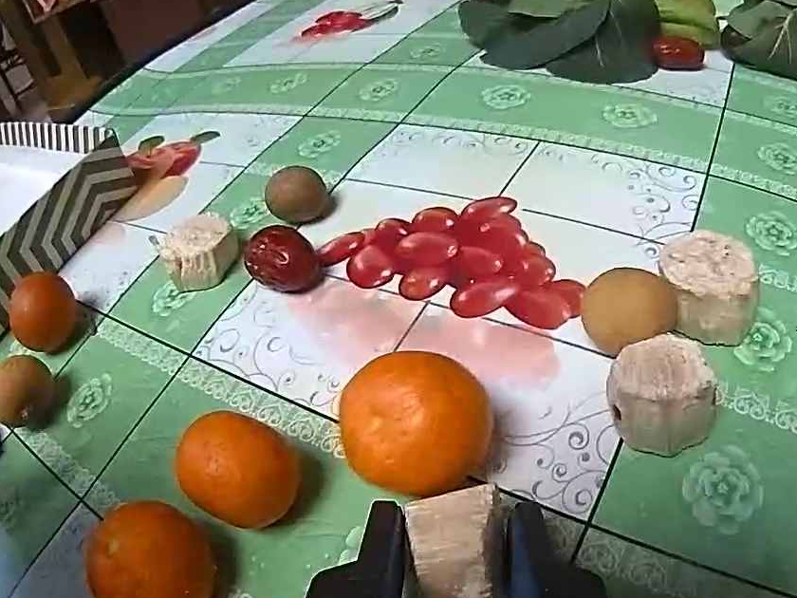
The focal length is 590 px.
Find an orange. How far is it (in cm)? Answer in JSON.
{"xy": [416, 417], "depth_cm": 11.8}
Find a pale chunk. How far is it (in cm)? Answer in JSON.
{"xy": [457, 528], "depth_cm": 10.7}
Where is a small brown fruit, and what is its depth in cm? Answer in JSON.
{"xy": [626, 305], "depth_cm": 13.9}
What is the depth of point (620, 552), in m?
0.123
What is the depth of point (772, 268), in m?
0.162
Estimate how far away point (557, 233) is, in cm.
18.5
